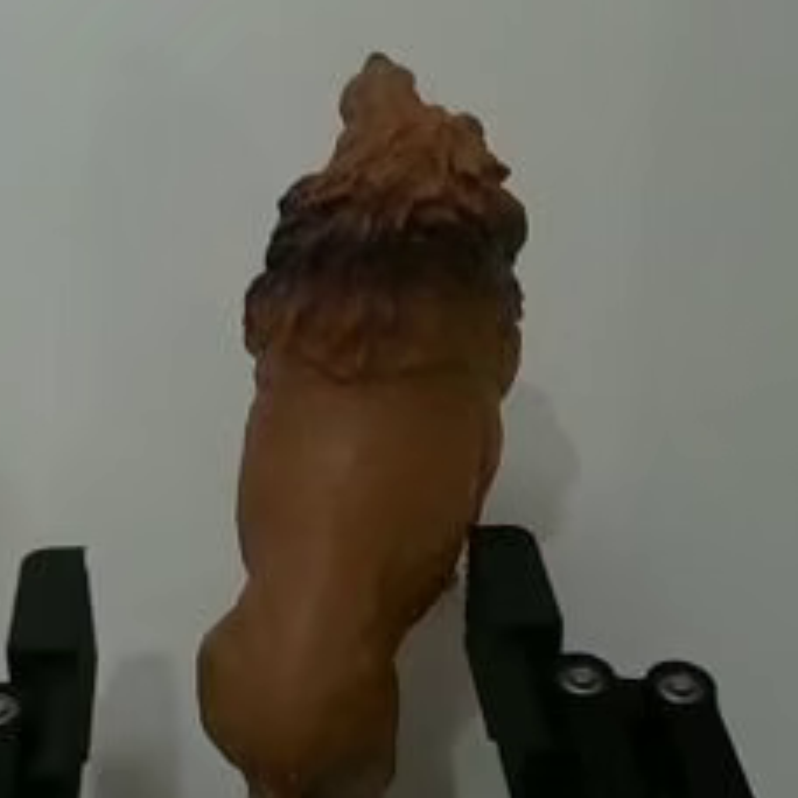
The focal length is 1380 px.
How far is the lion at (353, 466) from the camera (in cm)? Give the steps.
Actual size: about 3.0 cm
Opposite edges: (242, 452), (492, 485)
Size in pixels = sqrt((492 - 242)^2 + (485 - 452)^2) = 252 px
Distance from the camera = focal length * actual size / size in pixels = 1380 * 3.0 / 252 = 16.4 cm
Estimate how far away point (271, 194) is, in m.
0.248
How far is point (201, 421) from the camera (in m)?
0.219
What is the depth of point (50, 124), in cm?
26.1
